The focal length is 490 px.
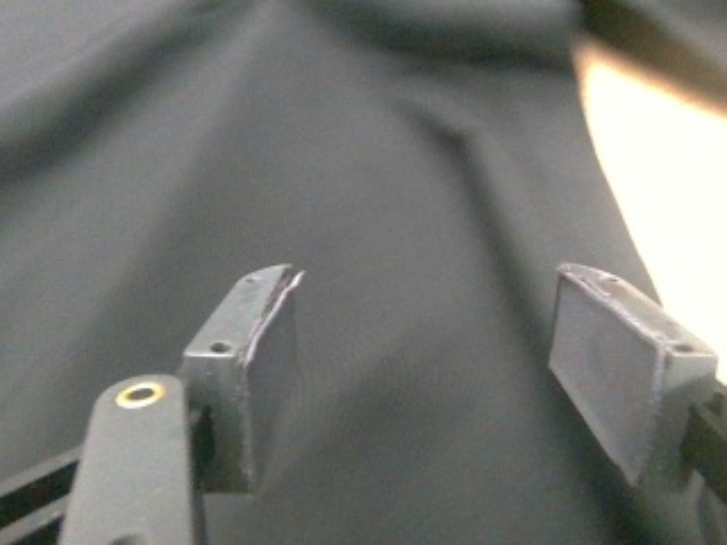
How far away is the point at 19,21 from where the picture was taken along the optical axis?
22.7cm

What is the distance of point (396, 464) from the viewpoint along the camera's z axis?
4.98 inches

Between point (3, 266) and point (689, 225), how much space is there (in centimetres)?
23.2

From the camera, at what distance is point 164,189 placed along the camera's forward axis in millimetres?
178

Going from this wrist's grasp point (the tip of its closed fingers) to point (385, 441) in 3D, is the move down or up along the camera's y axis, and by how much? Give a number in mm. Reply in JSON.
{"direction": "down", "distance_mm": 38}

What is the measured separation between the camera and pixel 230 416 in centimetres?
7.3

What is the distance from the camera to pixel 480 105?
0.197 m

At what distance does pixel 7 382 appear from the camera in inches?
5.77

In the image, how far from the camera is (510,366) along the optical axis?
141 millimetres

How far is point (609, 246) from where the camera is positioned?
0.160m

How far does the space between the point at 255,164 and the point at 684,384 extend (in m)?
0.155

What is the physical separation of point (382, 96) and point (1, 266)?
5.96 inches

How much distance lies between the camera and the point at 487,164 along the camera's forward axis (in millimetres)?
177

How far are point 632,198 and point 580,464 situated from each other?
104 mm

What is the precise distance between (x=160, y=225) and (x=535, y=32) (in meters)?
0.169

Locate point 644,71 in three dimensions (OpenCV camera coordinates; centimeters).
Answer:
(11.6, -8.3, 20.0)

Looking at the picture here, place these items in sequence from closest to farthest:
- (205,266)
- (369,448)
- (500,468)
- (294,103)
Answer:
(500,468) → (369,448) → (205,266) → (294,103)

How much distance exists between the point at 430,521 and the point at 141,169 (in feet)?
0.505

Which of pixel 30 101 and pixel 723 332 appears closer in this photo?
pixel 723 332

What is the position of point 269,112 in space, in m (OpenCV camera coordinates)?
(-0.037, -0.063, 0.196)

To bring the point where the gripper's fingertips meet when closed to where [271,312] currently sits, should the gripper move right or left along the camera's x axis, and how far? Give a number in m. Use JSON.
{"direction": "left", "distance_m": 0.028}

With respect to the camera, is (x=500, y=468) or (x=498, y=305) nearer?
(x=500, y=468)

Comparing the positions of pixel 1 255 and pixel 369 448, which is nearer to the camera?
pixel 369 448

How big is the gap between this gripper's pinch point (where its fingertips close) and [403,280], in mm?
48

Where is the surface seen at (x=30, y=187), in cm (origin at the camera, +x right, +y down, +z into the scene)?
(-12.4, -3.2, 18.4)

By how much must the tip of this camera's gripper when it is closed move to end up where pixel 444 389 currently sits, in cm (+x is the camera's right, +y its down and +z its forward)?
(1.0, 2.3, 1.7)

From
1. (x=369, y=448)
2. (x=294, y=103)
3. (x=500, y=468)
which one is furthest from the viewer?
(x=294, y=103)
